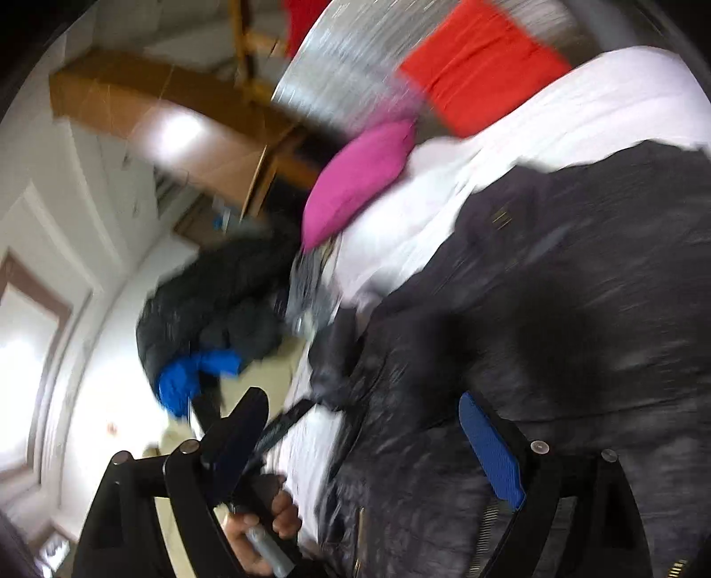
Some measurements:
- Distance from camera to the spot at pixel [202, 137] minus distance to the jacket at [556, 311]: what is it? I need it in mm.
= 580
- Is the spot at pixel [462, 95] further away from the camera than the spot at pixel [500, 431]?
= yes
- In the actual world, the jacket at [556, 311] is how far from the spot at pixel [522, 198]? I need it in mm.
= 153
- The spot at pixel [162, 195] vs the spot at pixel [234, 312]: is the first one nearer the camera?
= no
